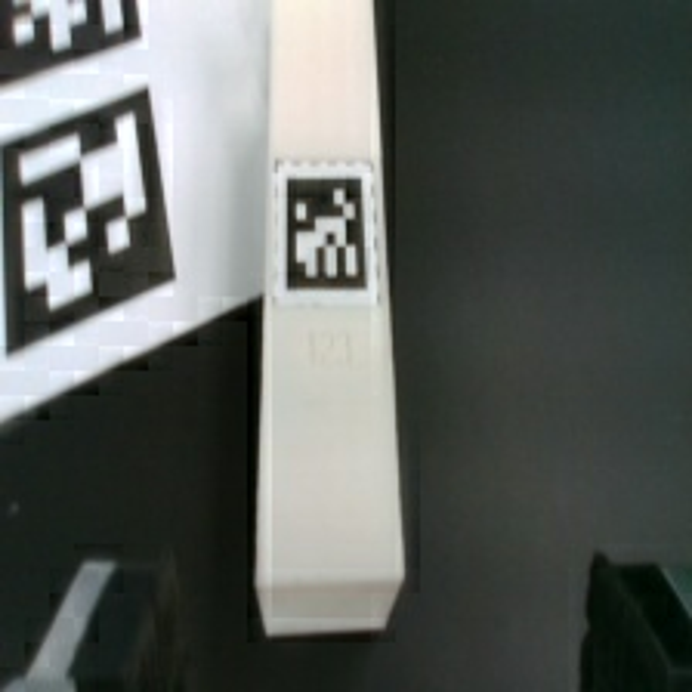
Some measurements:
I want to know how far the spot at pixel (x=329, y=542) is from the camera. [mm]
~101 mm

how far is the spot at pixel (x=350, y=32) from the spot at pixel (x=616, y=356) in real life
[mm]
~100 mm

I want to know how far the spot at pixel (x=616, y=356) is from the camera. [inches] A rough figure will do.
~6 in

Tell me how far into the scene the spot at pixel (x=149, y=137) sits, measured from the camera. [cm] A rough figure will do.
~17 cm

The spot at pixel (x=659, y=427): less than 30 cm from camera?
Yes

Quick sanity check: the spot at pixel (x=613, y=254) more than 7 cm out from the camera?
Yes

